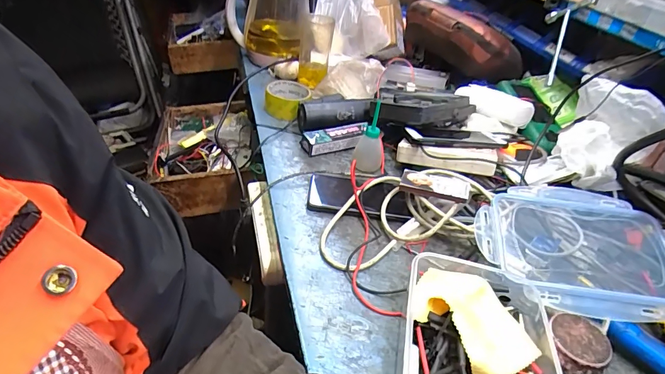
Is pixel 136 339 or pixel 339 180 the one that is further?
pixel 339 180

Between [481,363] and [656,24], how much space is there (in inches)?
22.05

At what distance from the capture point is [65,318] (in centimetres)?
14.1

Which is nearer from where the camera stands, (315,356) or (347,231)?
(315,356)

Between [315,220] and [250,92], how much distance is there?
1.357 feet

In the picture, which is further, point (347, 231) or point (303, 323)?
point (347, 231)

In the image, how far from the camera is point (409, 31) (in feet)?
3.134

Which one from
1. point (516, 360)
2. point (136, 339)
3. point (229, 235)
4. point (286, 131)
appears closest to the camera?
point (136, 339)

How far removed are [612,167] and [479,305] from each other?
320 mm

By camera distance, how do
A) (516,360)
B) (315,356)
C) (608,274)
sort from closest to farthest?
(516,360) < (315,356) < (608,274)

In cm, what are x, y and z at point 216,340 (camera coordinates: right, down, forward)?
(-9.4, 12.4, 32.3)

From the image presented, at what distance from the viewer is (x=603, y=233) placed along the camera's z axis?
56.6cm

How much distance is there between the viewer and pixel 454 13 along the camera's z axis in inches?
33.34

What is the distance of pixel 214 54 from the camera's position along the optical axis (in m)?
1.327

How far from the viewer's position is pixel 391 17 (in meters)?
0.897

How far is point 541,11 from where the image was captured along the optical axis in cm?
80.0

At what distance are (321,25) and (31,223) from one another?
724mm

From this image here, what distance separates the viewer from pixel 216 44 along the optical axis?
132.4cm

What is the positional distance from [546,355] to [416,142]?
1.149ft

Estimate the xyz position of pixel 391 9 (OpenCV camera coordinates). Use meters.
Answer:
(0.128, -0.387, 0.871)

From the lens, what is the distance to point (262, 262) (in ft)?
1.698

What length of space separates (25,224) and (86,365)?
11.9cm

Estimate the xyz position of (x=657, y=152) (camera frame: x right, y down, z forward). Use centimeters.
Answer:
(53.3, -5.7, 65.6)
